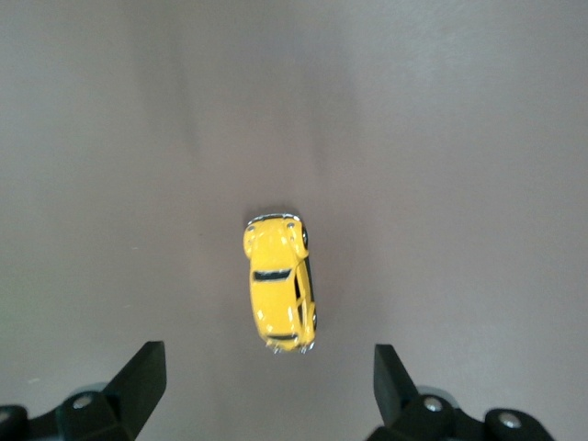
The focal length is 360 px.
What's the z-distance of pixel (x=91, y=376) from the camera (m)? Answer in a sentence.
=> It's about 0.354 m away.
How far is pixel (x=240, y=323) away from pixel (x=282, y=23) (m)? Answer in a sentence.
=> My estimate is 0.241 m.
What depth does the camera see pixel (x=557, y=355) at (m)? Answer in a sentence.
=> The depth is 0.264 m.
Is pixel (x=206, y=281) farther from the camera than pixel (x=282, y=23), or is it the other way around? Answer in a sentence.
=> Pixel (x=206, y=281) lies farther out.
